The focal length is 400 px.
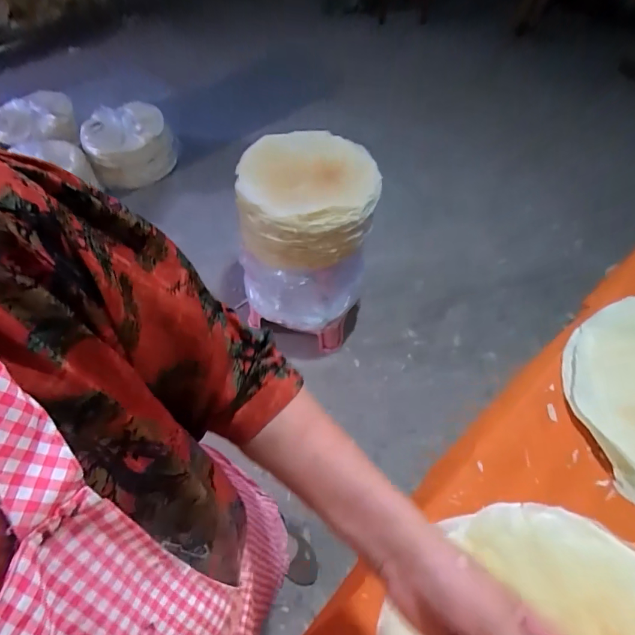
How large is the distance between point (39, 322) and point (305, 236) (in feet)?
2.942

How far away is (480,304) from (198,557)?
1.591 metres

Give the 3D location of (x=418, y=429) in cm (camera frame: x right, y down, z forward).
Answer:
(34.2, 38.1, 135.9)

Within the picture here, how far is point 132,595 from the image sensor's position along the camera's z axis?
0.209 metres

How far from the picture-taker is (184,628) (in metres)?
0.237

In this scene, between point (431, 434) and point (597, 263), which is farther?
point (597, 263)

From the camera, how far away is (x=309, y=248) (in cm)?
107.4

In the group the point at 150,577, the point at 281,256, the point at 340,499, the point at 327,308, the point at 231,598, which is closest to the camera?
the point at 150,577

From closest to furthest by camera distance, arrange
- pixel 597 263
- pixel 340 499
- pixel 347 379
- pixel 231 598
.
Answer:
pixel 231 598 → pixel 340 499 → pixel 347 379 → pixel 597 263

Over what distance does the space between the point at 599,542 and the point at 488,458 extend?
5.59 inches

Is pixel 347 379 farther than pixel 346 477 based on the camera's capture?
Yes

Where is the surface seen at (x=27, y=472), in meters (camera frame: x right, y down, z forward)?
(-0.121, 0.064, 0.166)

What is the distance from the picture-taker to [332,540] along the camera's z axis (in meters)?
1.170

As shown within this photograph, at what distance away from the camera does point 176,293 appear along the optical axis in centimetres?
27.1

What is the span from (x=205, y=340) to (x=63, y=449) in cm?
11.7

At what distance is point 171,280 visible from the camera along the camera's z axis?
27.3cm

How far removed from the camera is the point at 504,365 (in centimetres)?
148.5

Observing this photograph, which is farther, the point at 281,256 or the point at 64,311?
the point at 281,256

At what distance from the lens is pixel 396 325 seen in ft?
5.230

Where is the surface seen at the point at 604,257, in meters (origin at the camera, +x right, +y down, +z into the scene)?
(1.230, -0.258, 1.709)

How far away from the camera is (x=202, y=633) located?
24.7 centimetres

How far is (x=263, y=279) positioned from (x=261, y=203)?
297 mm

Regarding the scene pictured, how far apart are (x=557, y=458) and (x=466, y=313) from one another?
1148 mm
